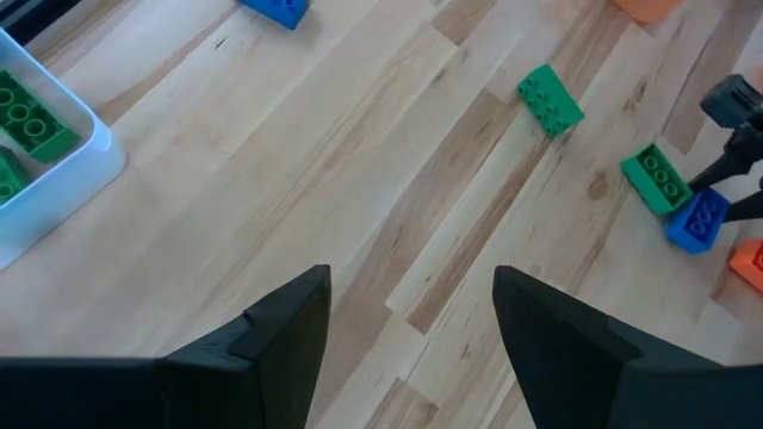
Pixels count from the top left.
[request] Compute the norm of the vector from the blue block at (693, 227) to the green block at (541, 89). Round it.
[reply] 8 inches
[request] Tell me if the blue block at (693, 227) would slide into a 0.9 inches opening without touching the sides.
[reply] no
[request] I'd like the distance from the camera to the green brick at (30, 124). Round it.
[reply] 11 inches
